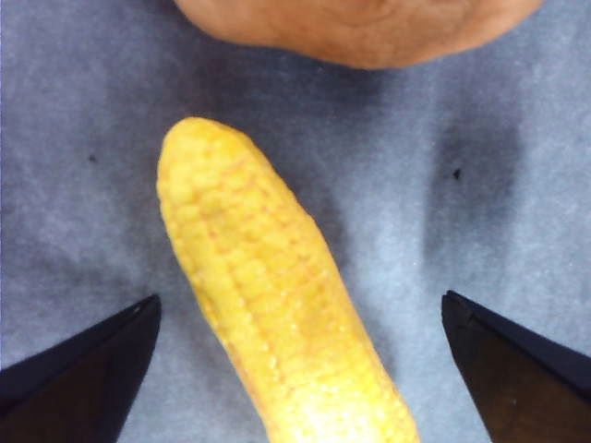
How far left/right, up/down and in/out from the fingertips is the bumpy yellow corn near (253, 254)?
Left 1.2 cm, up 2.9 cm and back 2.3 cm.
